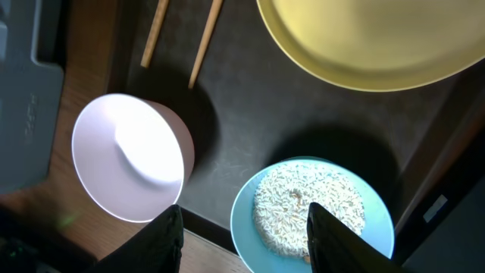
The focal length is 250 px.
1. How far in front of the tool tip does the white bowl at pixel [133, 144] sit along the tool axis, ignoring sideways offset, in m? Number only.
0.161
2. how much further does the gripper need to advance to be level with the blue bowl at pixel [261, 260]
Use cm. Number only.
8.0
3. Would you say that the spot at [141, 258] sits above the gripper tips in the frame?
no
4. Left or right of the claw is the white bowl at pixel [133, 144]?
left
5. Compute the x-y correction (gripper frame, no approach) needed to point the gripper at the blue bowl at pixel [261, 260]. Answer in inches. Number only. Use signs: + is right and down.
0.7, 4.7
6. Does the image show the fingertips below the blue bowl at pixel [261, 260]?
no
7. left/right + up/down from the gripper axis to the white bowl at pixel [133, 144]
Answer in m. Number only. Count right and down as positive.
-0.115, 0.046
